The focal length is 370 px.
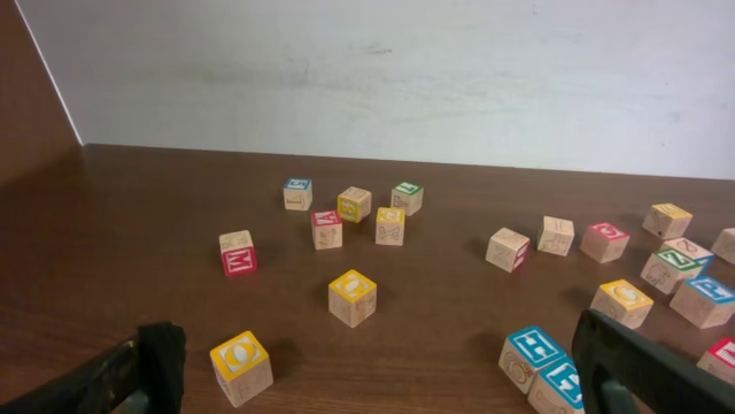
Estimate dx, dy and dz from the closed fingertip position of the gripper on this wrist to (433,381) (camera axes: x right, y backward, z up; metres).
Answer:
(0.052, -0.188, -0.098)

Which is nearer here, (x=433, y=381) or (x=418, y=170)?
(x=433, y=381)

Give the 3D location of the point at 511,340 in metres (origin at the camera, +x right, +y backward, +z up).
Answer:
(0.108, -0.278, -0.099)

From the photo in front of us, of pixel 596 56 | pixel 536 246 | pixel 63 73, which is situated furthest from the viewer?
pixel 63 73

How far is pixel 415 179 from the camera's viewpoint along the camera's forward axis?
0.591 metres

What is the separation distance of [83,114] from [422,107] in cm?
61.8

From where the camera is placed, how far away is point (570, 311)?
1.147 feet

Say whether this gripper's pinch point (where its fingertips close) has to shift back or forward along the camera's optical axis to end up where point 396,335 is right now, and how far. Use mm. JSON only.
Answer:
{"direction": "forward", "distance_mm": 227}

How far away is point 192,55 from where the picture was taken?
0.606 metres

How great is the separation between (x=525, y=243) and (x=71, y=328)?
1.432 feet

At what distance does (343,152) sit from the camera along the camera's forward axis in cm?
66.4

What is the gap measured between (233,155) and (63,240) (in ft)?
0.950

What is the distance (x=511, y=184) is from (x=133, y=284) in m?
0.517

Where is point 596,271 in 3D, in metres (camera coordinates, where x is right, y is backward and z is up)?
(0.248, -0.401, -0.069)

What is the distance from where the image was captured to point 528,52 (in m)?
0.550

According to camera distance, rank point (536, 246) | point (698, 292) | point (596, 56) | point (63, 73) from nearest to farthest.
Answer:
point (698, 292), point (536, 246), point (596, 56), point (63, 73)

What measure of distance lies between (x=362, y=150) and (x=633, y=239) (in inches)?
16.43

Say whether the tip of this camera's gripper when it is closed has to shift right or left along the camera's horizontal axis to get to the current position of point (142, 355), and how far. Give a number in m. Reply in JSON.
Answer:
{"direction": "left", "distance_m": 0.046}

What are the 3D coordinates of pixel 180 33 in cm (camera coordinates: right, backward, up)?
(-29.7, -59.0, 27.8)

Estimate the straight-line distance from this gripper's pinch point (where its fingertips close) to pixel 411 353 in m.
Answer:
0.230

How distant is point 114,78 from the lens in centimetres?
64.0

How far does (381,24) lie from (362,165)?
0.218 m

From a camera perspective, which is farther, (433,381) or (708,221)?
(708,221)

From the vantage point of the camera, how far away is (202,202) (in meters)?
0.520

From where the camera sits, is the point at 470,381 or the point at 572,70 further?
the point at 572,70

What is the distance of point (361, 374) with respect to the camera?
0.288 m

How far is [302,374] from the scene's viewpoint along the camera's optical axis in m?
0.288
